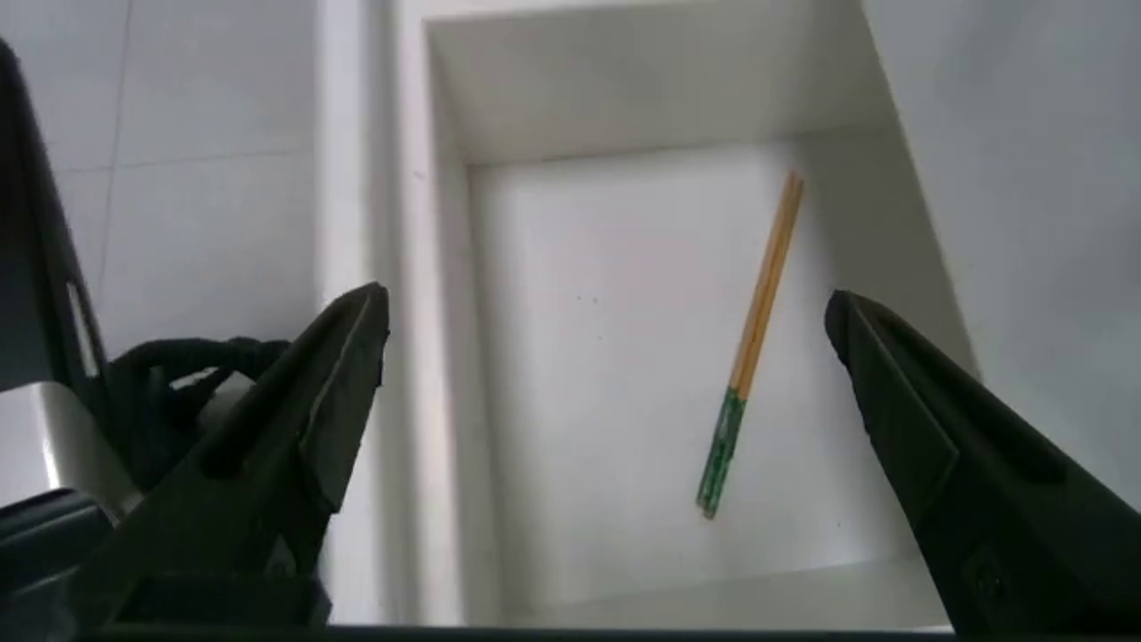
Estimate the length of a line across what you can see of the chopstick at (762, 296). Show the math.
Physical size ≈ 24.9 cm
Edge pixels: (704, 513), (796, 174)
Apparent size = √((796 − 704)² + (513 − 174)²) = 351 px
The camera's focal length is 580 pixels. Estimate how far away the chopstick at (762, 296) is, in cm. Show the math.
Distance = focal length × physical size ÷ apparent size = 580 × 24.9 ÷ 351 = 41.1 cm
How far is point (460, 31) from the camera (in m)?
0.305
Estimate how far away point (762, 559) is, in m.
0.353
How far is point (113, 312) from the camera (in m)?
0.810
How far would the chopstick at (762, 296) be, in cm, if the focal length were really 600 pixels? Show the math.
Distance = focal length × physical size ÷ apparent size = 600 × 24.9 ÷ 351 = 42.6 cm
